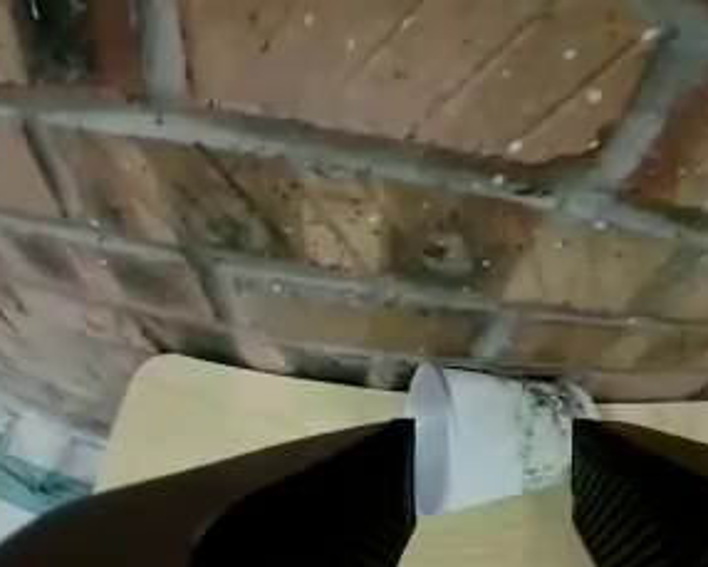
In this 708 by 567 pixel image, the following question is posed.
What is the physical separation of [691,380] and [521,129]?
0.280 metres

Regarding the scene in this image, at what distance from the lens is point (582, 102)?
81 millimetres

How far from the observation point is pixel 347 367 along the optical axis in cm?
22.5

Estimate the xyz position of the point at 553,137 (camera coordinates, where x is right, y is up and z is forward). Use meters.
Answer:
(0.056, 0.043, 0.092)

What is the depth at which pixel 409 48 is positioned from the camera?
83 millimetres

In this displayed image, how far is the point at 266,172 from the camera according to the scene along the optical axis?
13.1cm

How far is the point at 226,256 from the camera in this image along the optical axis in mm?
181

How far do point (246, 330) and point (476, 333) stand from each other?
13.5 cm

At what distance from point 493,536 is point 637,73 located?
0.221 metres

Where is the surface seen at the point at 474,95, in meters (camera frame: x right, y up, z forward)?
(0.030, 0.051, 0.089)

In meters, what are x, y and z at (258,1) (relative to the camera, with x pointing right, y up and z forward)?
(-0.028, 0.068, 0.082)

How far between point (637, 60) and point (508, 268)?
9.8cm

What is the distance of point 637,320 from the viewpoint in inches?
6.57

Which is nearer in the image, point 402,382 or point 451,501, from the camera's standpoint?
point 451,501

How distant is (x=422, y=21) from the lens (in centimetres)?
7.7

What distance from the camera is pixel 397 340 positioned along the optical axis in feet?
0.737

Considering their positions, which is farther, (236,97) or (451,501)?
(451,501)

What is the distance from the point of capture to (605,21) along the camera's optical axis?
61 millimetres

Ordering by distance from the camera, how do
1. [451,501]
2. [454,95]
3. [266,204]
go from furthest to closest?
[451,501] > [266,204] > [454,95]

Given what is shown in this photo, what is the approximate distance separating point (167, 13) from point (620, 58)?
12.1 centimetres

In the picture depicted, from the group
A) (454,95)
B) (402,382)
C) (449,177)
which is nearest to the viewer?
(454,95)

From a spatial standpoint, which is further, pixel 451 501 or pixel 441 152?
pixel 451 501

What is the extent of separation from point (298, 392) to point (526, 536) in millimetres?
148
